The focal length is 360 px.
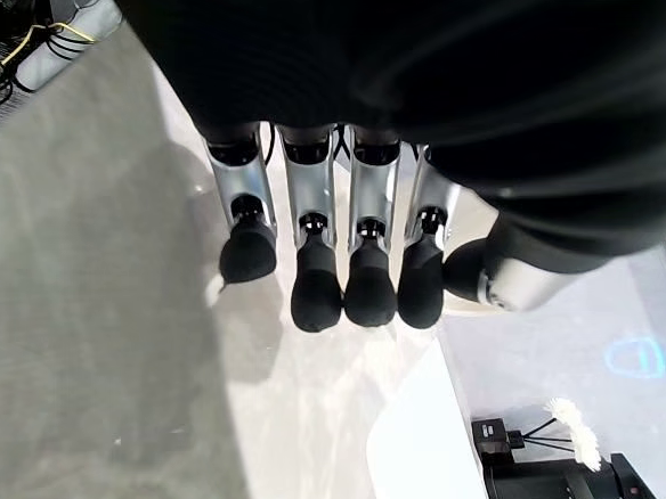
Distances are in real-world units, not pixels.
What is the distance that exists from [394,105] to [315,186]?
6.3 centimetres

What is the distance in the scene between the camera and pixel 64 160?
0.15 metres

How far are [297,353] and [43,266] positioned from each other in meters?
0.11

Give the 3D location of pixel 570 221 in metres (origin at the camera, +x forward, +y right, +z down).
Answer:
(0.067, 0.045, -0.005)

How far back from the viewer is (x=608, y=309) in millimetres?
502

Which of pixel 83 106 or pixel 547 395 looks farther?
pixel 547 395

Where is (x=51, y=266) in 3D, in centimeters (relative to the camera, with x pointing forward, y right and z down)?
(13.8, -10.3, 0.6)

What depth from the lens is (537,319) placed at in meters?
0.53

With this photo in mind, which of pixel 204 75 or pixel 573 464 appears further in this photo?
pixel 573 464

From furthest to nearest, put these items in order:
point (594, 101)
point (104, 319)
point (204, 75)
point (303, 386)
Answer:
point (303, 386) > point (104, 319) > point (204, 75) > point (594, 101)

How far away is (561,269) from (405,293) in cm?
4.4

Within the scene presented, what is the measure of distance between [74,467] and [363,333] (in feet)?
0.61

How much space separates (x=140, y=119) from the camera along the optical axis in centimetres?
15.9

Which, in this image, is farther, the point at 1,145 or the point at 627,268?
the point at 627,268

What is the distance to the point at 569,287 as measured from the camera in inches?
20.44

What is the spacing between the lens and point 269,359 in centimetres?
16.2

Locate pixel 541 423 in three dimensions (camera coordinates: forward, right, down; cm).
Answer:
(50.2, 30.6, 25.6)

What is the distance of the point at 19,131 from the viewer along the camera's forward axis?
0.15m

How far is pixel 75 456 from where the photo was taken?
115mm

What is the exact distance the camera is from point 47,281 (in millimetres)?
136

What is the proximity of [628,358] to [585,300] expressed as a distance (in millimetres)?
99

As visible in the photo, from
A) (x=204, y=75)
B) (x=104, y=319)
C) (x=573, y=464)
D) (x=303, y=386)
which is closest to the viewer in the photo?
(x=204, y=75)

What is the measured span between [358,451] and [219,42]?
21.3cm
